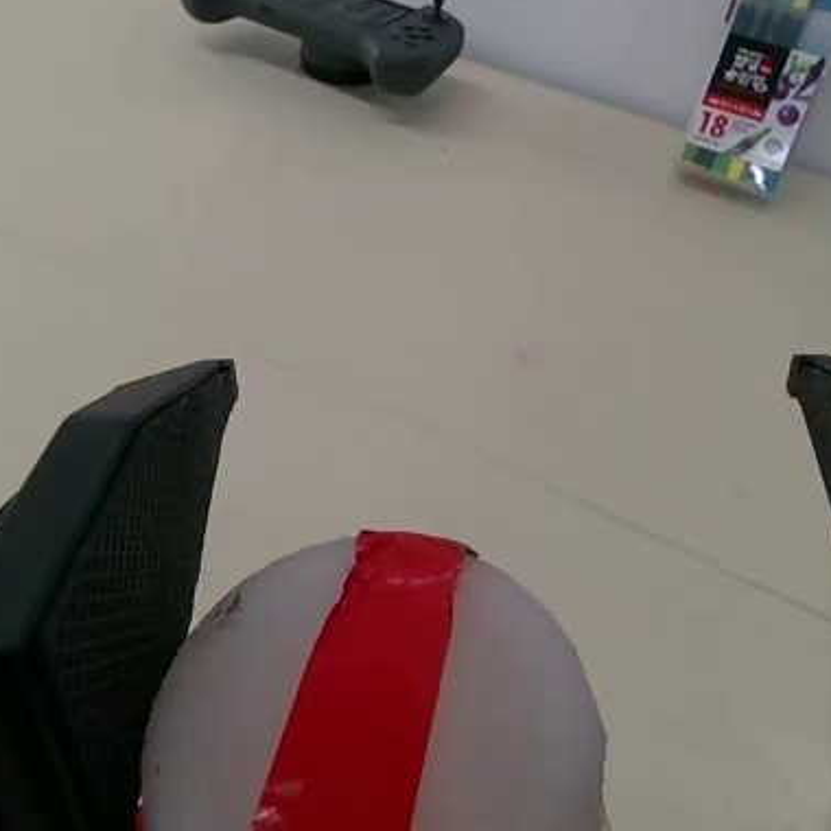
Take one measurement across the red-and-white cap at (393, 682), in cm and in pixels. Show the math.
Real span ~ 3.7 cm
Edge pixels: (165, 682), (587, 682)
Span in pixels = 587 - 165 = 422 px
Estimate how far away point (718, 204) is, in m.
0.573
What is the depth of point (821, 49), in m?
0.548
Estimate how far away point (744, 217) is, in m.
0.565
